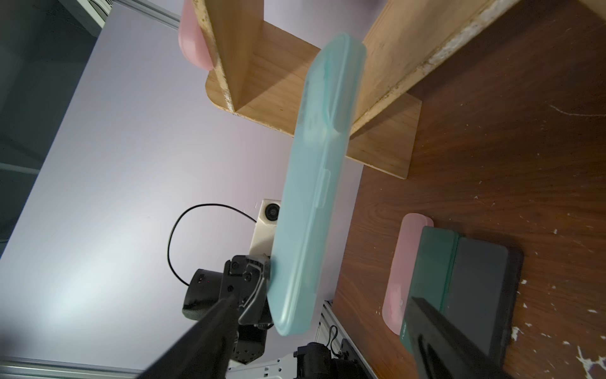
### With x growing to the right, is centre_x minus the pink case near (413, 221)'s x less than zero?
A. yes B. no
A.

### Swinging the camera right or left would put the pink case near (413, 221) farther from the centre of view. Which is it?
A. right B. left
B.

